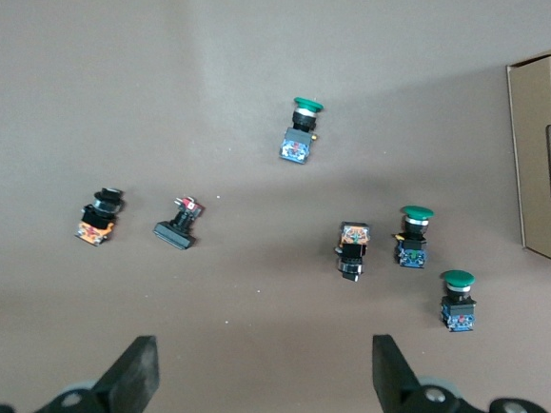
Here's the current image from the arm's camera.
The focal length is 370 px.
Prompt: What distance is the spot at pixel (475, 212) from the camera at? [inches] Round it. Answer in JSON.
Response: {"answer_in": 19}

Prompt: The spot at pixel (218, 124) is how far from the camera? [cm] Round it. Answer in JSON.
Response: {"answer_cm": 49}

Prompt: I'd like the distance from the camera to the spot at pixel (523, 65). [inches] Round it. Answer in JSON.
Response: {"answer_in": 17}

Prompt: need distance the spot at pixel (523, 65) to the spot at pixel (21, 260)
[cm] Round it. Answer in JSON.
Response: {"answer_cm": 71}

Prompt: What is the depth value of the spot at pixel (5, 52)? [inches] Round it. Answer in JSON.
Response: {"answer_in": 19}

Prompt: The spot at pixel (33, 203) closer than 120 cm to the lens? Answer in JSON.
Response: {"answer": true}

